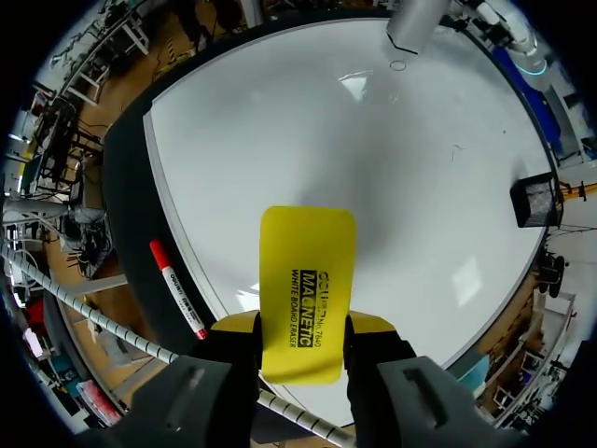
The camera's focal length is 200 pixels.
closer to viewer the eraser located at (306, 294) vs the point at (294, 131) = The eraser located at (306, 294).
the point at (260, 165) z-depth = 19.0 centimetres.
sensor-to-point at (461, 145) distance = 18.8 centimetres.
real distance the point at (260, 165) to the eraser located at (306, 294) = 14.5 centimetres.
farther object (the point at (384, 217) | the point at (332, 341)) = The point at (384, 217).
